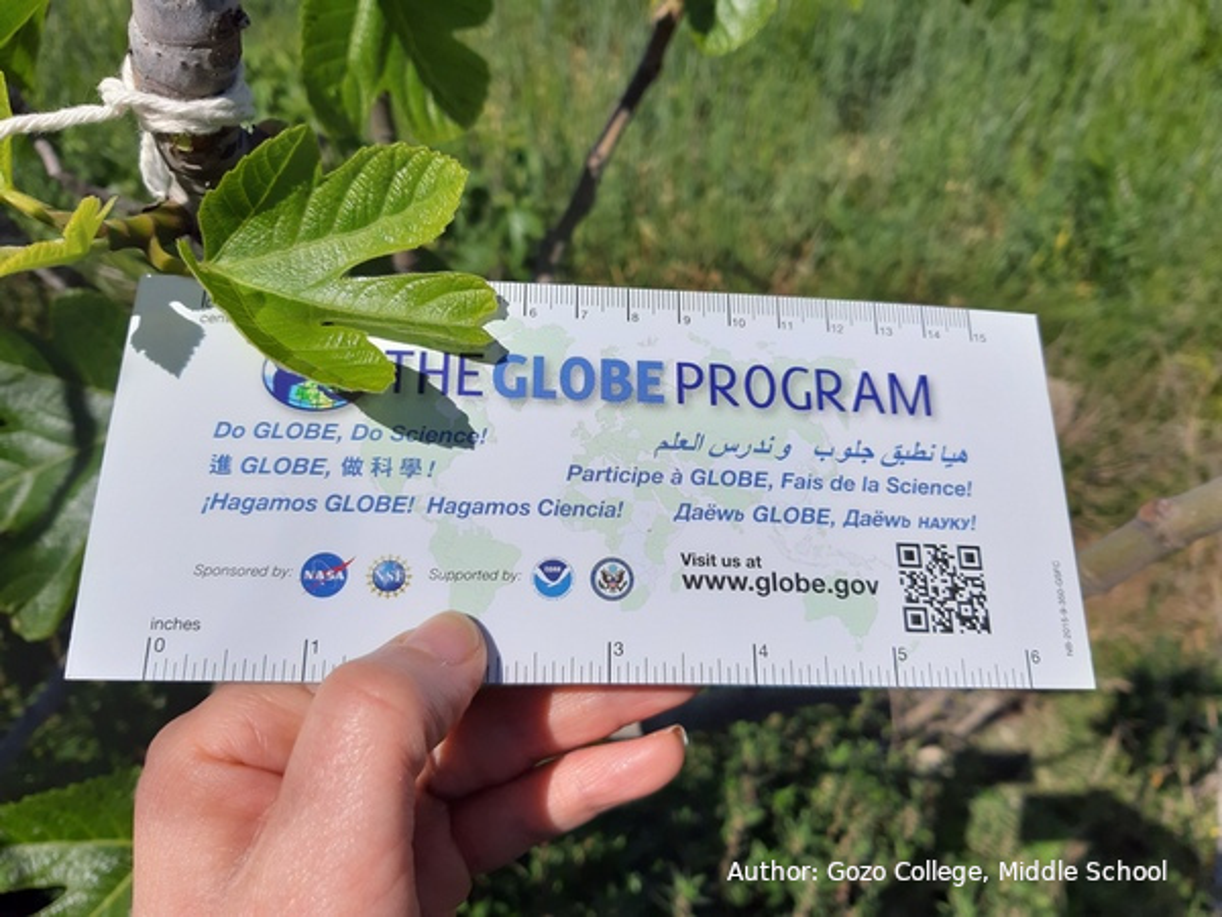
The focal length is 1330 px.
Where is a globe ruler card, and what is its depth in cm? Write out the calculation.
Pixel: (597, 498)
Opposite edges: (100, 506), (1062, 498)
Apparent span = √((1062 - 100)² + (506 - 498)²) = 962 px
Physical span ≈ 18.5 cm
Distance from the camera = focal length × physical span / apparent span = 1330 × 18.5 / 962 = 25.6 cm
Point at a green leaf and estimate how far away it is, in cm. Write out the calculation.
Pixel: (318, 249)
Opposite edges: (200, 212), (493, 310)
Apparent span = √((493 - 200)² + (310 - 212)²) = 309 px
Physical span ≈ 5.0 cm
Distance from the camera = focal length × physical span / apparent span = 1330 × 5.0 / 309 = 21.5 cm
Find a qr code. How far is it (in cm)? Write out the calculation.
Pixel: (943, 589)
Opposite edges: (915, 545), (972, 632)
Apparent span = √((972 - 915)² + (632 - 545)²) = 104 px
Physical span ≈ 2.0 cm
Distance from the camera = focal length × physical span / apparent span = 1330 × 2.0 / 104 = 25.6 cm
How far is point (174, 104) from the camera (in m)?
0.204
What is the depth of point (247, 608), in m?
0.243
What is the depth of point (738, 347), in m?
0.271
